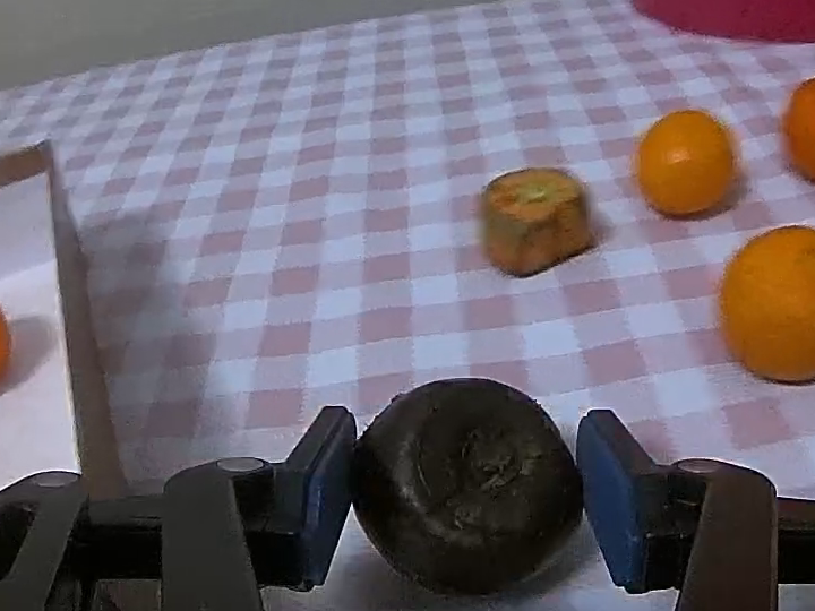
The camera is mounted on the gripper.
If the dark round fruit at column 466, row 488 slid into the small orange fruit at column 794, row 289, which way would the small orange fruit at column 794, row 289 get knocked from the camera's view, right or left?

Right.

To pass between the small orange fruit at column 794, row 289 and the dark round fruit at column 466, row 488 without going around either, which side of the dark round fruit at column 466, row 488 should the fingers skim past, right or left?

Right.

